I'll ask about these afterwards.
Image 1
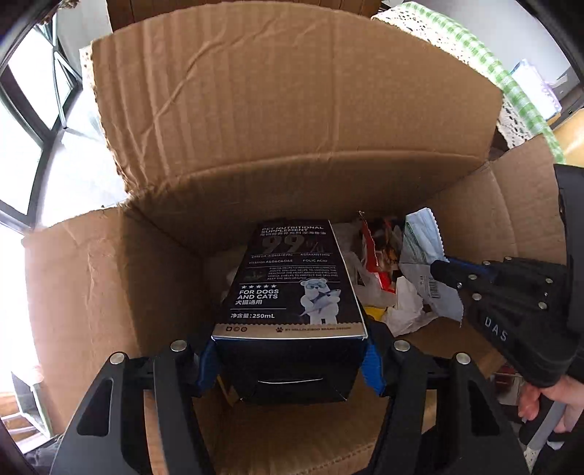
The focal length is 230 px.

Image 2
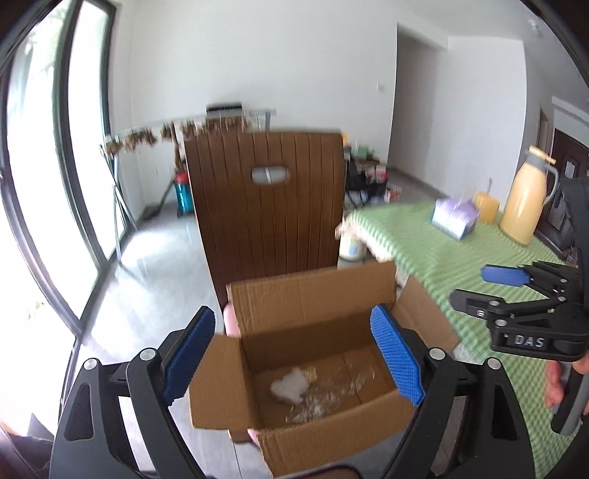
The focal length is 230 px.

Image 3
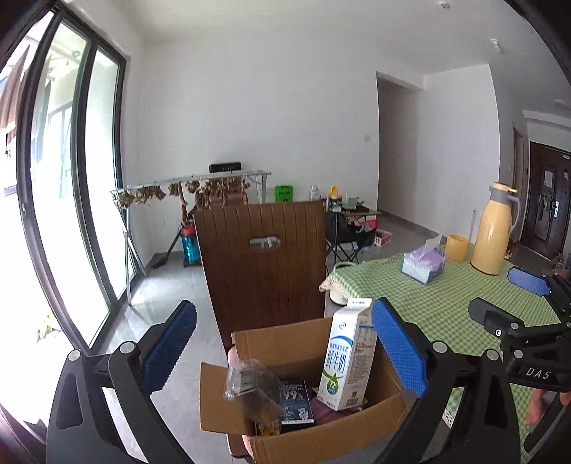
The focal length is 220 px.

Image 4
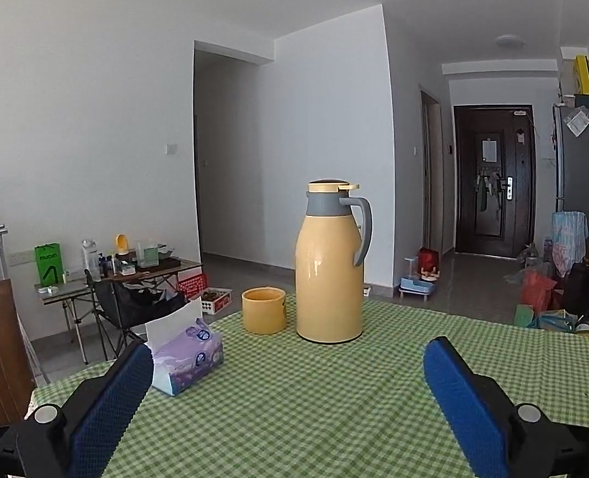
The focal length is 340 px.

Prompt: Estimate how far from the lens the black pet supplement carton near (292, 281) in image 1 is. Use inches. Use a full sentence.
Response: The z-distance from the camera to the black pet supplement carton near (292, 281) in image 1 is 4.4 inches.

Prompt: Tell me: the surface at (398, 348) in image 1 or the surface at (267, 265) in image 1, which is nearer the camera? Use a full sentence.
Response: Comparing the surface at (398, 348) in image 1 with the surface at (267, 265) in image 1, the nearer to the camera is the surface at (398, 348) in image 1.

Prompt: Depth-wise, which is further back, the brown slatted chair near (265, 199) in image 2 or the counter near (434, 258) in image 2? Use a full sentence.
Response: Comparing the brown slatted chair near (265, 199) in image 2 with the counter near (434, 258) in image 2, the object at greater depth is the brown slatted chair.

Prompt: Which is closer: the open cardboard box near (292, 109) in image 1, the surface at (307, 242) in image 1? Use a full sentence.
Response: Comparing the open cardboard box near (292, 109) in image 1 and the surface at (307, 242) in image 1, the smaller distance from the camera belongs to the open cardboard box near (292, 109) in image 1.

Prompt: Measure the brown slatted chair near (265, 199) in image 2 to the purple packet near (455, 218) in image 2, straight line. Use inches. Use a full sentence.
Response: Between the brown slatted chair near (265, 199) in image 2 and the purple packet near (455, 218) in image 2, the distance is 18.2 inches.

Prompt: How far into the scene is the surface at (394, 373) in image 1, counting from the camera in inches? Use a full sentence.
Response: The surface at (394, 373) in image 1 sits 2.5 inches from the camera.

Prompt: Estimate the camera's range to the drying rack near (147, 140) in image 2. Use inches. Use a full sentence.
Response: Along the camera's viewing axis, the drying rack near (147, 140) in image 2 is 54.8 inches out.

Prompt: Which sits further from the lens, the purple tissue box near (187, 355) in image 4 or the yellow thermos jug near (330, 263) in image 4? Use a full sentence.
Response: Of the yellow thermos jug near (330, 263) in image 4 and the purple tissue box near (187, 355) in image 4, the one with the larger depth is the yellow thermos jug.

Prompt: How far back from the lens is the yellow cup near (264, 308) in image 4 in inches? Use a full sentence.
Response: The depth of the yellow cup near (264, 308) in image 4 is 26.9 inches.

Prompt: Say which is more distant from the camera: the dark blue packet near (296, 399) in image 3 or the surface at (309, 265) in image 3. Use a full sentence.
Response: As for the dark blue packet near (296, 399) in image 3 and the surface at (309, 265) in image 3, the farther away is the surface at (309, 265) in image 3.

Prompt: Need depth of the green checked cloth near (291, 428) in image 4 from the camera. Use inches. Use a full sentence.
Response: From where the picture was taken, the green checked cloth near (291, 428) in image 4 is about 15.4 inches away.

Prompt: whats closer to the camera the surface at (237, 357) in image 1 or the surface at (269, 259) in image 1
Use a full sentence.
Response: Comparing how far the surface at (237, 357) in image 1 and the surface at (269, 259) in image 1 are from the camera, the nearer is the surface at (237, 357) in image 1.

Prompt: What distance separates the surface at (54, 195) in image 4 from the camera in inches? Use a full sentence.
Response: The depth of the surface at (54, 195) in image 4 is 76.6 inches.

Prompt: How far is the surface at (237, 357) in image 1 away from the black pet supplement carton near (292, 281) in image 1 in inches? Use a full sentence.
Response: The surface at (237, 357) in image 1 and the black pet supplement carton near (292, 281) in image 1 sit about 1.8 inches from each other.

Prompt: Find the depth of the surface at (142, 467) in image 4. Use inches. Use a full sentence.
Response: The surface at (142, 467) in image 4 lies at roughly 11.9 inches from the camera.

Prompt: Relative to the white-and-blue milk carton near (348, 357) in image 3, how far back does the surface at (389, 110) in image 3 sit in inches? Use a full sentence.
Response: Along the viewing axis, the surface at (389, 110) in image 3 lies beyond the white-and-blue milk carton near (348, 357) in image 3 by 117.7 inches.

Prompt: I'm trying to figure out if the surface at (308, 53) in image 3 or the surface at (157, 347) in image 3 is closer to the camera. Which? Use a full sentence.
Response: The nearer to the camera, of the surface at (308, 53) in image 3 and the surface at (157, 347) in image 3, is the surface at (157, 347) in image 3.

